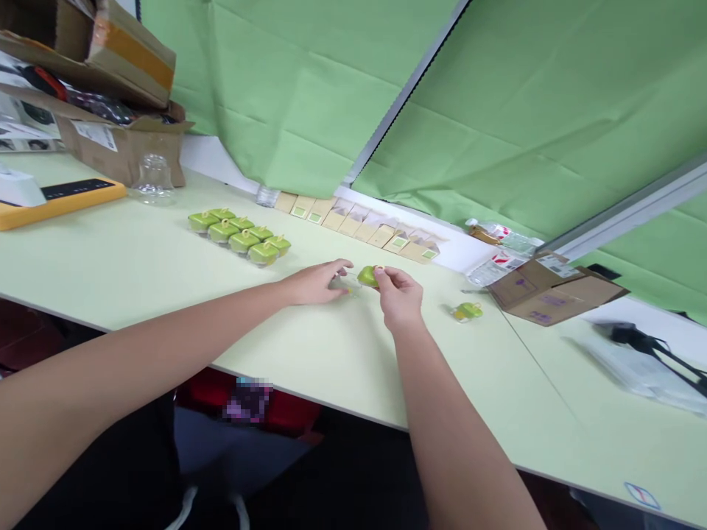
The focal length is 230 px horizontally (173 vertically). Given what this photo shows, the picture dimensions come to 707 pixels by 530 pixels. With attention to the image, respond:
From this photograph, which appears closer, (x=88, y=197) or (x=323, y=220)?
(x=88, y=197)

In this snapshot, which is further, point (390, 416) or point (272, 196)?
point (272, 196)

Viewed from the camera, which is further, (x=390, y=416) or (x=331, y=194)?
(x=331, y=194)

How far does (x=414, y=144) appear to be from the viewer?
64.8cm

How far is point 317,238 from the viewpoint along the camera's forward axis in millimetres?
606

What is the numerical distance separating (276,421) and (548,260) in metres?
0.839

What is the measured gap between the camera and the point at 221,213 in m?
0.434

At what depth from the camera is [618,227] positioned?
0.786 metres

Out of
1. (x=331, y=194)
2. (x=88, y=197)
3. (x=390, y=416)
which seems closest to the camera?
(x=390, y=416)

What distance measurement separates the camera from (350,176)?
0.694 meters

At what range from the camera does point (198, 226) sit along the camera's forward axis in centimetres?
39.1

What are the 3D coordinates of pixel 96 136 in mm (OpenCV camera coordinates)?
(-500, -334, 386)

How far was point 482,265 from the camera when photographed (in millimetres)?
794

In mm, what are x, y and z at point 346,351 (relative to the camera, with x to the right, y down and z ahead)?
(-12, 161, 329)

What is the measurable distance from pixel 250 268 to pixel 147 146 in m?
0.380

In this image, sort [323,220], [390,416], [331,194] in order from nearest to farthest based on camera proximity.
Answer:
[390,416]
[331,194]
[323,220]

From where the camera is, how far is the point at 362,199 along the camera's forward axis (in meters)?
0.673

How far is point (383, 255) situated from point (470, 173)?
0.396 meters

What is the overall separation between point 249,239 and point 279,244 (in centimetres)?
5.7

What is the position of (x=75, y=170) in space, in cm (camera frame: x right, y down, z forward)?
(-56.9, -25.8, 40.1)

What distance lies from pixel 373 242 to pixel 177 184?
55.0 cm

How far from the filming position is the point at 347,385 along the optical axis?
29.0 centimetres

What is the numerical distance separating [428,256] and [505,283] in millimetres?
251
